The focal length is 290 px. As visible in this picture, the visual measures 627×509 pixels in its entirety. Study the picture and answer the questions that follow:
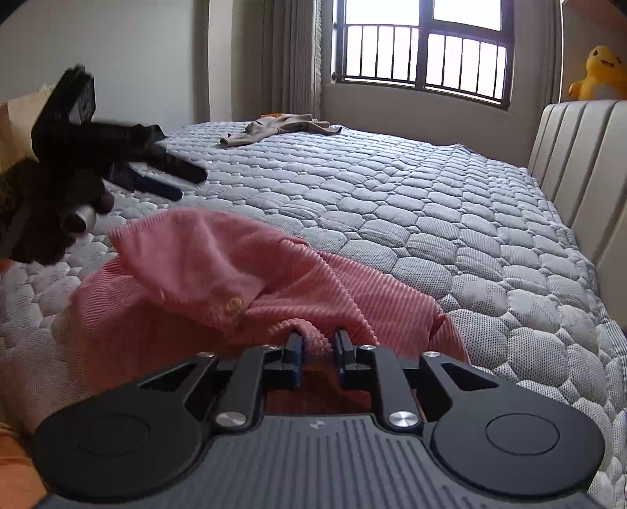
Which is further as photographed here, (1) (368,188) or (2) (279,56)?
(2) (279,56)

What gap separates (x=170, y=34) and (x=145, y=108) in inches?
21.15

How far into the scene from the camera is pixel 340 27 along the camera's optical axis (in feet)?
5.698

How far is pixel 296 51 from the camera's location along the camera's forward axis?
1.845m

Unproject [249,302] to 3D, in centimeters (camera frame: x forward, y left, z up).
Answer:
(15.1, 3.5, -1.9)

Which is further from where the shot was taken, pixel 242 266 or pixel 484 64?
pixel 484 64

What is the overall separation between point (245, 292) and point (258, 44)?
2.545 metres

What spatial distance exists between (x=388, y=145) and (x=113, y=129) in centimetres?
95.2

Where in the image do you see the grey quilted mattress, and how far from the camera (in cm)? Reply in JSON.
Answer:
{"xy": [412, 204], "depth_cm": 49.4}

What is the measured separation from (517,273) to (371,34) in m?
2.220

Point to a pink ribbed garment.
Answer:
(235,282)

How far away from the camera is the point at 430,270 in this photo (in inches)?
12.59

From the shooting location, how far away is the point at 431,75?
1.642 meters

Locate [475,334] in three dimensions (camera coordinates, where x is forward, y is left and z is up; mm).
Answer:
(234, -145, -63)

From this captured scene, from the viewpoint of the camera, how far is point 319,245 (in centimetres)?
36.1

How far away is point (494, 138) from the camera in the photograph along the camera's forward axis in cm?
156.6

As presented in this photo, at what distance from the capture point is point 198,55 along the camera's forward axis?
1.510m

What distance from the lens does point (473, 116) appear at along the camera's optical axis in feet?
5.189

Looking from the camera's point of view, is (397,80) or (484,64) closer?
(484,64)
